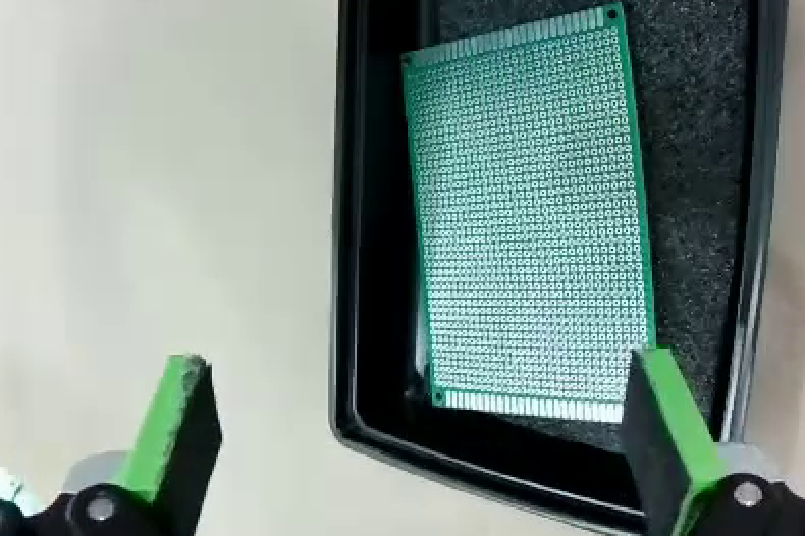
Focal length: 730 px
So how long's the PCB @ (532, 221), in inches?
5 in, roughly.
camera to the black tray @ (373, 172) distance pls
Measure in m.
About 0.23 m from the camera.
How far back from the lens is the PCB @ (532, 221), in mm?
The PCB @ (532, 221) sits about 217 mm away.
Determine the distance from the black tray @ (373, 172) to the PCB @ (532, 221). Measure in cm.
Straight line: 5 cm.
